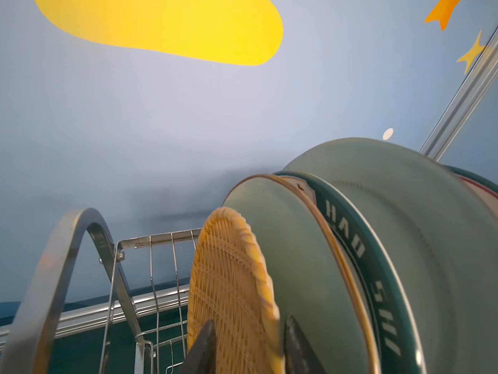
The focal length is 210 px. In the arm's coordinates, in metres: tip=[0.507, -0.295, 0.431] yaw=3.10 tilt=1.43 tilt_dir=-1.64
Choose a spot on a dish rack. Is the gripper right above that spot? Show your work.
Dish rack: at (28, 347)
Spot straight below the gripper: (248, 321)
Gap right in the picture ≈ -0.091 m
Gap up in the picture ≈ -0.010 m
Picture right, in the arm's axes = (cos(yaw), sin(yaw)) = (cos(3.10), sin(3.10)) = (-0.999, 0.042)
Picture up, in the arm's axes = (-sin(yaw), cos(yaw)) = (-0.042, -0.999)
Move = gap right × picture right + gap up × picture up = -0.091 × (-0.999, 0.042) + (-0.010) × (-0.042, -0.999) = (0.091, 0.006) m
Goal = tip + move = (0.507, -0.295) + (0.091, 0.006) = (0.598, -0.289) m
Distance to move = √(0.091² + 0.006²) = 0.091 m
Lined up (within 0.02 m)? 0.091 ≥ 0.02, so no
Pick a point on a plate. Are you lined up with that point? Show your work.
Plate: at (403, 181)
Spot straight below the gripper: (248, 321)
Gap right in the picture ≈ 0.084 m
Gap up in the picture ≈ 0.060 m
Picture right, in the arm's axes = (cos(yaw), sin(yaw)) = (cos(3.10), sin(3.10)) = (-0.999, 0.042)
Picture up, in the arm's axes = (-sin(yaw), cos(yaw)) = (-0.042, -0.999)
Move = gap right × picture right + gap up × picture up = 0.084 × (-0.999, 0.042) + 0.060 × (-0.042, -0.999) = (-0.086, -0.056) m
Goal = tip + move = (0.507, -0.295) + (-0.086, -0.056) = (0.421, -0.351) m
Distance to move = √((-0.086)² + (-0.056)²) = 0.103 m
Lined up (within 0.02 m)? 0.103 ≥ 0.02, so no
